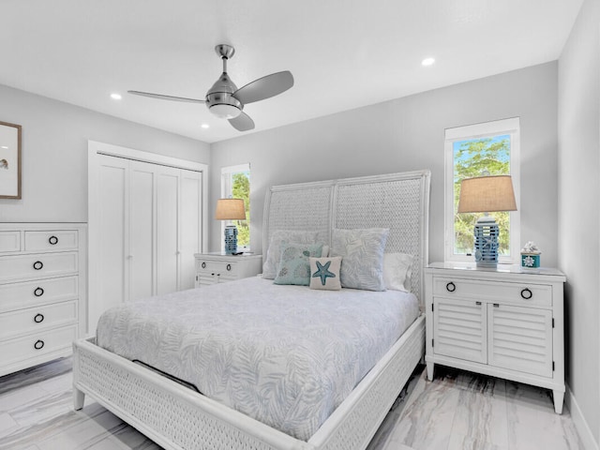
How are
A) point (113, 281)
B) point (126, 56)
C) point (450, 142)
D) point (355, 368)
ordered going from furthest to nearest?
1. point (113, 281)
2. point (450, 142)
3. point (126, 56)
4. point (355, 368)

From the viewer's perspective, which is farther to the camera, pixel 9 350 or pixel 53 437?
pixel 9 350

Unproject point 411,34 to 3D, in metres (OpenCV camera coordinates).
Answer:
(0.73, -1.26, 2.11)

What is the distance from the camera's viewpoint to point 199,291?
8.02 ft

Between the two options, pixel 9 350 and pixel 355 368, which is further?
pixel 9 350

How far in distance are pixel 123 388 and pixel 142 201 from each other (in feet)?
8.68

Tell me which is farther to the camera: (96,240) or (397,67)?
(96,240)

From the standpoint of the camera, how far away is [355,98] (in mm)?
3174

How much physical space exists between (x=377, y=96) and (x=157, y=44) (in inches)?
77.0

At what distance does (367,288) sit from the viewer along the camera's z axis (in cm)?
253

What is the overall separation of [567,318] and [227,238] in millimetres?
3351

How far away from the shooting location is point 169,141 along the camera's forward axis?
421cm

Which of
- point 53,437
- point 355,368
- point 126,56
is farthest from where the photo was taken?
point 126,56

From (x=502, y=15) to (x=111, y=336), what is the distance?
3.05 meters

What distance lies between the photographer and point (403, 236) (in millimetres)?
2947

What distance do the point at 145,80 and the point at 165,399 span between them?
2490 millimetres

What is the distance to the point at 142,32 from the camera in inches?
82.0

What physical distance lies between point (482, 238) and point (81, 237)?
362 cm

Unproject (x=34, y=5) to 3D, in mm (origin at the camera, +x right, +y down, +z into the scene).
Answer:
(-1522, -1259, 1827)

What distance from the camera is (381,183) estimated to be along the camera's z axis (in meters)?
3.14

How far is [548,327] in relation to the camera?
206 cm

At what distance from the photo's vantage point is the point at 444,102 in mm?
2902

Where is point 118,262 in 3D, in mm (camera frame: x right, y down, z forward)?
(-2081, 436, 3660)
